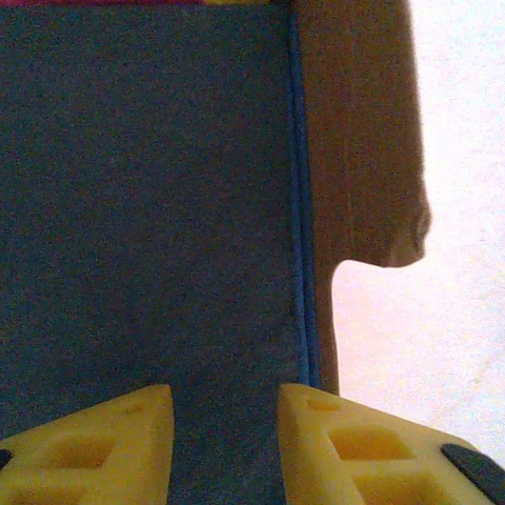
> Shift needed to aim at the dark box located at column 80, row 189, excluding any forward motion? (Unit: m)
left 0.034; up 0.043
> How far does the hand need to go straight ahead to be even with the dark box located at column 80, row 189? (Unit: m) Leave out the unit.
0.025
